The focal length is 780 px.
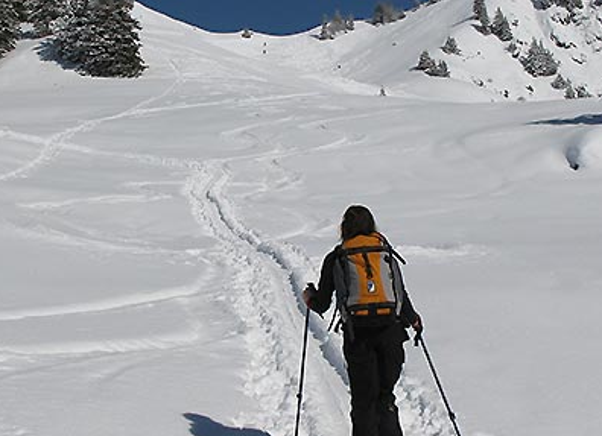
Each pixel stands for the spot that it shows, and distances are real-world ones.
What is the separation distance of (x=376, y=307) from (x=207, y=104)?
36.9 meters

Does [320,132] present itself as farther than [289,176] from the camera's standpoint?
Yes

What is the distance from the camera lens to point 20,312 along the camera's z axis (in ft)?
30.4

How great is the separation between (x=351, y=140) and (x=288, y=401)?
2290cm

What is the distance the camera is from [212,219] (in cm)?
1781

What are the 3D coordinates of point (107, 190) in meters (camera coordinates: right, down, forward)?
(-5.07, -0.71, 20.44)

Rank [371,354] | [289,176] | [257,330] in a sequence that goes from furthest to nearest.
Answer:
1. [289,176]
2. [257,330]
3. [371,354]

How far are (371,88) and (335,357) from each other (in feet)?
187

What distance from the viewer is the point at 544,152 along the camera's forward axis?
22788 mm

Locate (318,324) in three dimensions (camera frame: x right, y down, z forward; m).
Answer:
(0.22, 1.36, 9.94)

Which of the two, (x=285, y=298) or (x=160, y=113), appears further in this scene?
(x=160, y=113)

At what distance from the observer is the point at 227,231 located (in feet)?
53.8

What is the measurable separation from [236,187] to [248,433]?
16021 mm

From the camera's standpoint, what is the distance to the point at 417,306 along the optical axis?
10.1 meters

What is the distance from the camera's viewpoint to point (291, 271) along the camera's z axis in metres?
12.5

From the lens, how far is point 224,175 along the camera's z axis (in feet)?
79.4

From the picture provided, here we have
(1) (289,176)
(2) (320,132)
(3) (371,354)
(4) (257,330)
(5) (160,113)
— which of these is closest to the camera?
(3) (371,354)

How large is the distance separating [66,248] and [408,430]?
8.50 meters

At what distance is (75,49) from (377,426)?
5311 centimetres

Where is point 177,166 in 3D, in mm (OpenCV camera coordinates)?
(-4080, -1688, 25733)

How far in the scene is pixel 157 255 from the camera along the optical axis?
1391cm

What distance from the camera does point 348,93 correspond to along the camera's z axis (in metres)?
52.5
